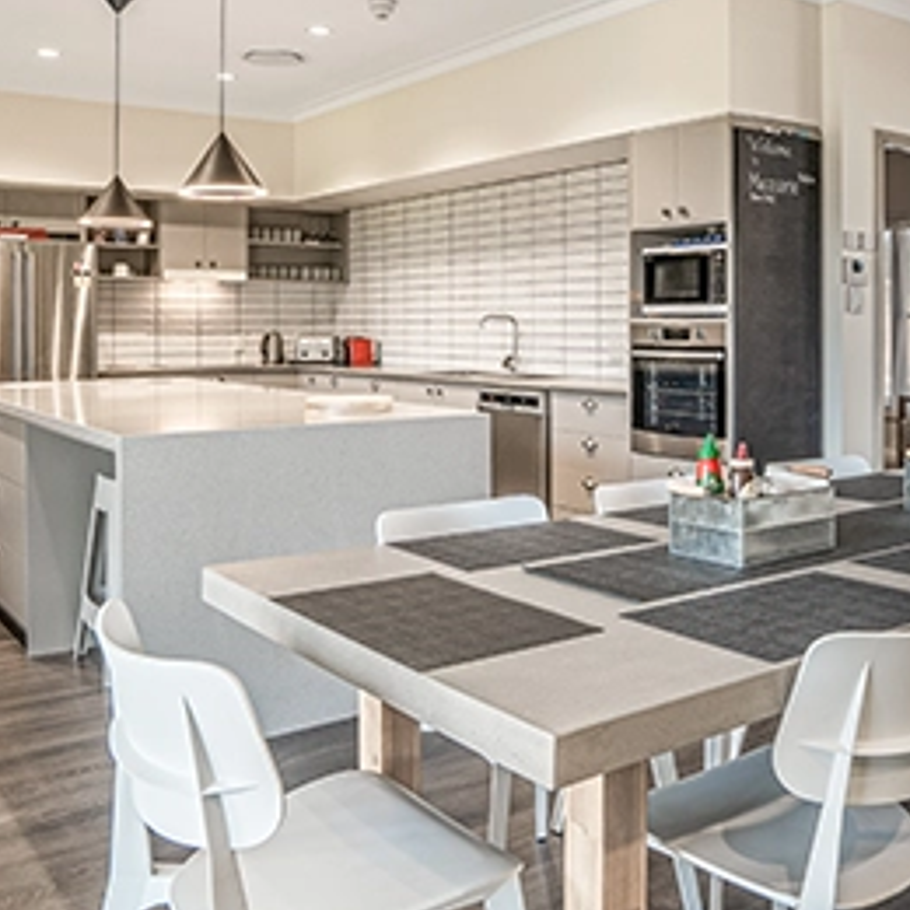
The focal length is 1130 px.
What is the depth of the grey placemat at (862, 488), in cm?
322.9
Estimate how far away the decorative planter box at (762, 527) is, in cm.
226.6
